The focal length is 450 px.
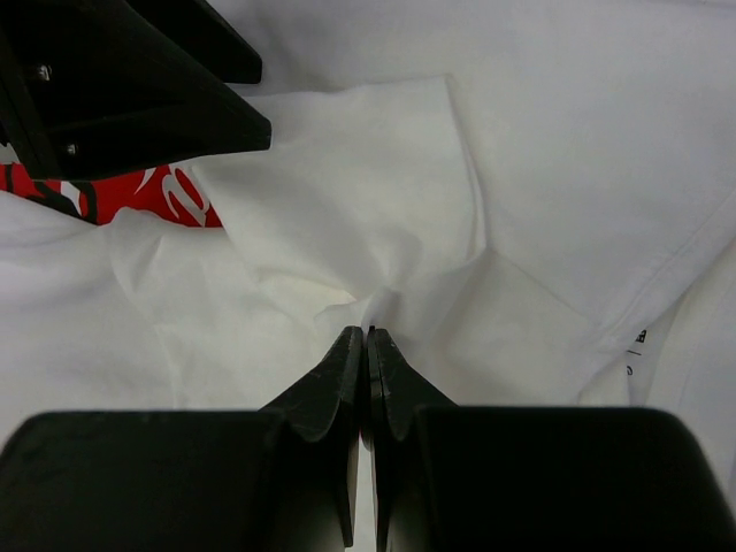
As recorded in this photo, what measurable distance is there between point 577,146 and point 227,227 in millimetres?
146

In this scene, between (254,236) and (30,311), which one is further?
(30,311)

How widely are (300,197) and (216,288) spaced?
6.4 cm

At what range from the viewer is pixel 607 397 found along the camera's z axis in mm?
168

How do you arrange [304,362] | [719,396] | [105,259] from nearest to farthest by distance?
[719,396], [304,362], [105,259]

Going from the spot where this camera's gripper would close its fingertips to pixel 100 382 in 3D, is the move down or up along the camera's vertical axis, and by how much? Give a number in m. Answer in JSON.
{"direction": "down", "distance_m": 0.041}

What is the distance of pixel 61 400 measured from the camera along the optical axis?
10.50 inches

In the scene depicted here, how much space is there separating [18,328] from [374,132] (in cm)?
25.1

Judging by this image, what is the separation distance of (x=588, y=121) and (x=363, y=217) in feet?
0.308

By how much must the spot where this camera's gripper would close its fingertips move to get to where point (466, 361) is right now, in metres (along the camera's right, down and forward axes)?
(0.041, 0.014, 0.031)

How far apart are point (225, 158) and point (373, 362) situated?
0.442 ft

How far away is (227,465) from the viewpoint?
31 millimetres

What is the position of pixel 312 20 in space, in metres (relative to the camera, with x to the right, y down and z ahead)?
(-0.024, -0.119, 0.210)

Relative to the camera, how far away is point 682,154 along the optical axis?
16.0cm

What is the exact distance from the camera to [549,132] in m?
0.175

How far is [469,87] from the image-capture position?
0.608ft

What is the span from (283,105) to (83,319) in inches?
6.71

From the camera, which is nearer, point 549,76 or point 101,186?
point 549,76

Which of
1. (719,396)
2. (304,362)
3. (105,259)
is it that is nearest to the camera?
(719,396)

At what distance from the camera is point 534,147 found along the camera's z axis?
177 millimetres

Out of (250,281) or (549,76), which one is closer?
(549,76)

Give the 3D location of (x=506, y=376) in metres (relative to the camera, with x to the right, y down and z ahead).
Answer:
(0.055, 0.040, 0.175)

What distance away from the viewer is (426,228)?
18.1 cm

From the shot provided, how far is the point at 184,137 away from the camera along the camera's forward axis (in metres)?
0.173

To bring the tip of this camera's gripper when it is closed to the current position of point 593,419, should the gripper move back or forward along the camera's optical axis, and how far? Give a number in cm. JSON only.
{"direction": "back", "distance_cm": 11.6}

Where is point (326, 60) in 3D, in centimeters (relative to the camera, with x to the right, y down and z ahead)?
(-1.7, -9.8, 20.8)

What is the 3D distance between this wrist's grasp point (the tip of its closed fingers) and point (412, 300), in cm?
3.2
